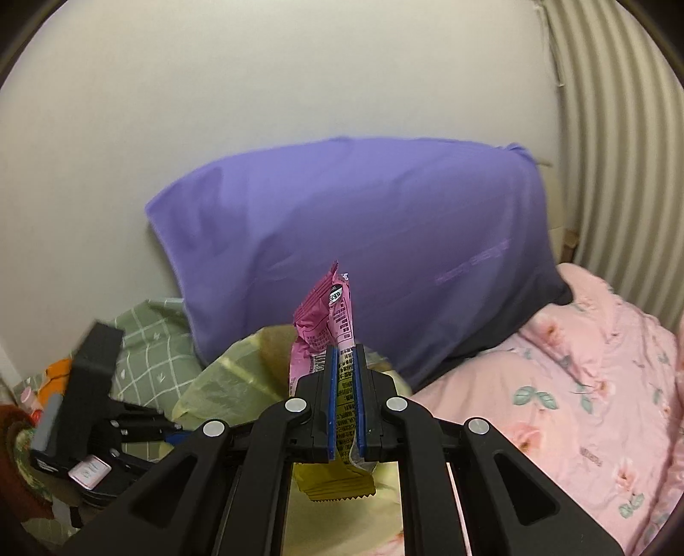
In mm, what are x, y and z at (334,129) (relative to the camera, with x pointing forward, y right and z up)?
(447, -15, 306)

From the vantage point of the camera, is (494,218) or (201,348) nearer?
(201,348)

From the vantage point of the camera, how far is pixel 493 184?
1.803ft

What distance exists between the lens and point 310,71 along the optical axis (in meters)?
0.368

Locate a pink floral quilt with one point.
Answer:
(576, 385)

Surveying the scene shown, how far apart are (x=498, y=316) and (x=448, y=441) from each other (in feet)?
2.306

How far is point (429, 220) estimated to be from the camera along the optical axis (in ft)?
1.492

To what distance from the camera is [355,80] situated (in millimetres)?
415

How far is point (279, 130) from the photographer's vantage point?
1.312 ft

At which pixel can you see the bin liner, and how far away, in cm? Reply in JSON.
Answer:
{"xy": [222, 377], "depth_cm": 24.0}

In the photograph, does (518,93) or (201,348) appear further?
(518,93)

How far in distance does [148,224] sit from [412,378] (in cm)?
57.0

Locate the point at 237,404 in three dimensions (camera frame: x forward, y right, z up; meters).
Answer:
(0.240, -0.107, -0.121)

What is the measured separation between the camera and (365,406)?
0.269ft

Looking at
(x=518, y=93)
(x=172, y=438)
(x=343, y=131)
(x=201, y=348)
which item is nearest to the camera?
(x=172, y=438)

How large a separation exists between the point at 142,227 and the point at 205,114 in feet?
0.711

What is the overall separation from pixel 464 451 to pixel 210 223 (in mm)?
383

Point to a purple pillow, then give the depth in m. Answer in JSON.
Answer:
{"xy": [363, 240], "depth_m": 0.398}

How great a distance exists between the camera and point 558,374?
52.4cm

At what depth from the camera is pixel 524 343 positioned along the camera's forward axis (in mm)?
640
